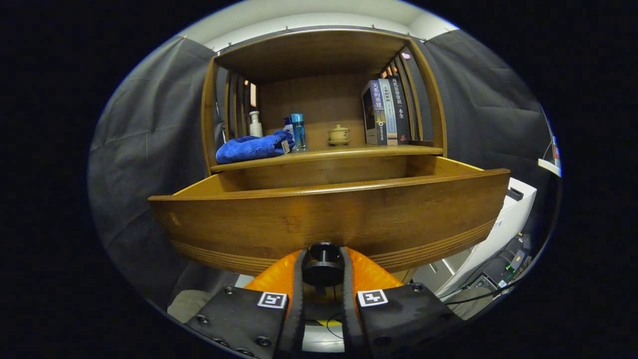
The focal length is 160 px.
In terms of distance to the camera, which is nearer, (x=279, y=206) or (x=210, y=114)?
(x=279, y=206)

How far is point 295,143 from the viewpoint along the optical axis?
0.560m

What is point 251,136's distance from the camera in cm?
45.4

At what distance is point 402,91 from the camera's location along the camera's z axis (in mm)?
391

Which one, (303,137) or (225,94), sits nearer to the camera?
(225,94)

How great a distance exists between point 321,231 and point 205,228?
13.2 centimetres

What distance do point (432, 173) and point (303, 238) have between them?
1.072 feet

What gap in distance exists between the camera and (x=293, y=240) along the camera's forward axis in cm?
14.4

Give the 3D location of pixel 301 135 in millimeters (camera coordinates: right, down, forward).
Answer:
(-75, -207, 551)

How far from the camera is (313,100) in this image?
598mm

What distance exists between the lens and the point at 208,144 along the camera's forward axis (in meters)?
0.318

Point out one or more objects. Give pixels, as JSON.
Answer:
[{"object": "dark round drawer knob", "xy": [322, 263]}]

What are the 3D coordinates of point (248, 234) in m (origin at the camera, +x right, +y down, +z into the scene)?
(-0.074, 0.055, 0.144)

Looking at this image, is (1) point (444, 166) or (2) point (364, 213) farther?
(1) point (444, 166)

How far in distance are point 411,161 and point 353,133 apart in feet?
1.036

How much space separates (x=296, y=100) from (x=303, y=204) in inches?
25.47

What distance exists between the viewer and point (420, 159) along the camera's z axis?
359mm

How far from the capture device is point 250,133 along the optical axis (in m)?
0.530
